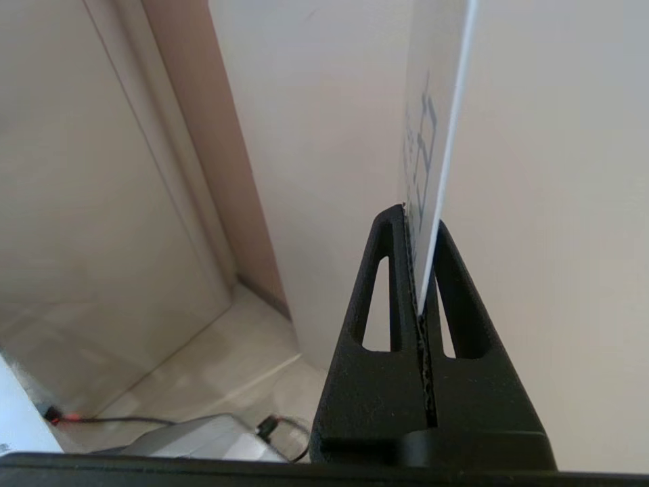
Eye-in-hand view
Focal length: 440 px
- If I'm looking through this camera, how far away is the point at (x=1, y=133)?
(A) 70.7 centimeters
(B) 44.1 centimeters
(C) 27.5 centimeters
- A
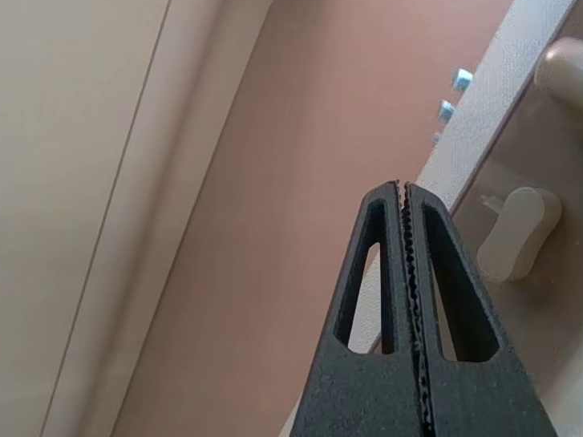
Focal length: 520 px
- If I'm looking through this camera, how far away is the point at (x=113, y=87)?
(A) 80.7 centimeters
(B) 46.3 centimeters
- B
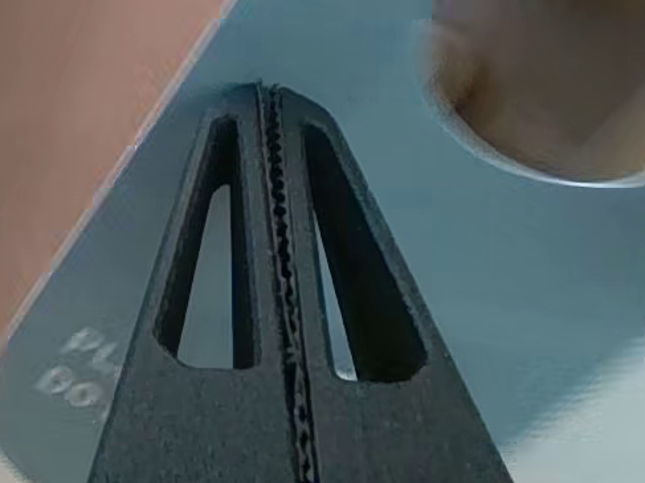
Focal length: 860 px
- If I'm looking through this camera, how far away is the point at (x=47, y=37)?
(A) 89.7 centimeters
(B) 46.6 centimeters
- B
